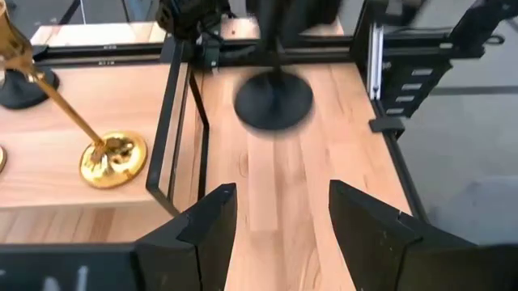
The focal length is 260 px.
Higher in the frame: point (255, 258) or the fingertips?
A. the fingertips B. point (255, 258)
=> A.
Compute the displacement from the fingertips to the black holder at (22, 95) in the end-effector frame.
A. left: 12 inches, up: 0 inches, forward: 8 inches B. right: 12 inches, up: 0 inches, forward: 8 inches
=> A.
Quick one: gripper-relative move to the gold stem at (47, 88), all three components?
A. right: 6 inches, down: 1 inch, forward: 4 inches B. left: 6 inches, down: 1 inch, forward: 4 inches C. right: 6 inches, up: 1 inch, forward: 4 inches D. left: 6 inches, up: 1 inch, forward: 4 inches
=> D.
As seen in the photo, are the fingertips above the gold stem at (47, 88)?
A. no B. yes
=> A.
